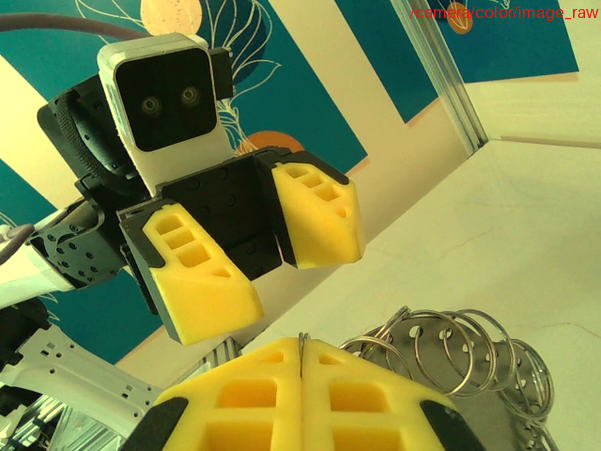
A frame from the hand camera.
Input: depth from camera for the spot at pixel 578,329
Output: About 40.5 centimeters.
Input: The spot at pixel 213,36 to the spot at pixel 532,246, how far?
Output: About 62.6 centimeters.
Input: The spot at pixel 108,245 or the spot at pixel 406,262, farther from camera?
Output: The spot at pixel 406,262.
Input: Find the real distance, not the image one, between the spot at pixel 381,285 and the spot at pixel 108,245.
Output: About 50.0 centimeters.
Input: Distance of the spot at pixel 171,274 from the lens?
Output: About 12.6 centimeters.
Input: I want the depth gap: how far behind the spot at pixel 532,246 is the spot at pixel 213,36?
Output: About 13.1 centimeters.
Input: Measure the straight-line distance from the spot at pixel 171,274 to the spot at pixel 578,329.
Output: About 46.2 centimeters.
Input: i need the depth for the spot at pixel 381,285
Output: About 66.1 centimeters.
